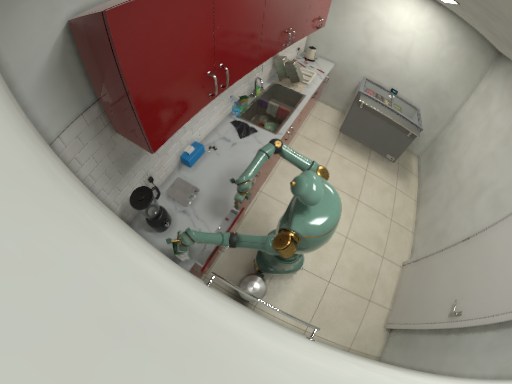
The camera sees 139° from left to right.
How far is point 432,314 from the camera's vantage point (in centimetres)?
122.5

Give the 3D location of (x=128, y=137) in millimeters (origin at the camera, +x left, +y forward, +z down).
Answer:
(586, 827, -251)

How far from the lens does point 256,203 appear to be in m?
2.44

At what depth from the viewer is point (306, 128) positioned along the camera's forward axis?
3.16m

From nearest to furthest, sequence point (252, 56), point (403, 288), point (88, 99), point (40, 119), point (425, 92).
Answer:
point (40, 119) < point (88, 99) < point (252, 56) < point (403, 288) < point (425, 92)

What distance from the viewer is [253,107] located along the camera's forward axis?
2.11m

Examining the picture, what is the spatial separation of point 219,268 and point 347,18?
145.80 inches

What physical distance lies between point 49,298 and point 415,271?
279.3cm

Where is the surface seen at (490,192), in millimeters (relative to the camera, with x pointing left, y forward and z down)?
(-2345, 1161, 5)

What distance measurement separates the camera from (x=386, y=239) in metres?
2.34

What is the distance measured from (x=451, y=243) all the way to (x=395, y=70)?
8.311 feet

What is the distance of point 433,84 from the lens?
2089 mm

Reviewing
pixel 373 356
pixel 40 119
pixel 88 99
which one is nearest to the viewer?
pixel 40 119

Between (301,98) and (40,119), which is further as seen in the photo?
(301,98)

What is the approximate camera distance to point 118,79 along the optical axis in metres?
0.50

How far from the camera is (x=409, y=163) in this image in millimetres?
3078

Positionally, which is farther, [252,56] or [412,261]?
[412,261]

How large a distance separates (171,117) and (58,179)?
0.73 metres

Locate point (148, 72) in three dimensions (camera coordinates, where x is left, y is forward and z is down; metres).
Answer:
(0.353, 0.553, -0.392)

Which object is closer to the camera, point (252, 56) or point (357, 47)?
point (252, 56)

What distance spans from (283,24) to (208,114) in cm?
92.7

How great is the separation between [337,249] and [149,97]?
2.31 metres

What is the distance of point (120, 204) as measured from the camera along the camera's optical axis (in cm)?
116.0
